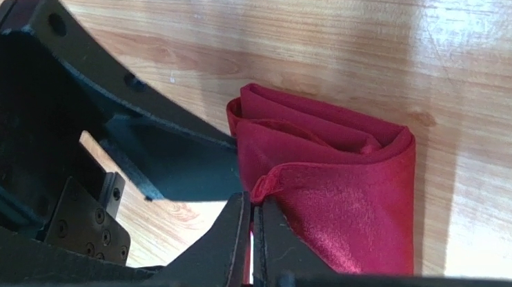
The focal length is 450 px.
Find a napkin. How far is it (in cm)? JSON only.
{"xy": [343, 193], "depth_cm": 14.5}
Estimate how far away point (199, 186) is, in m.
0.187
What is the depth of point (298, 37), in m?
0.167
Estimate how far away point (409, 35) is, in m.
0.138
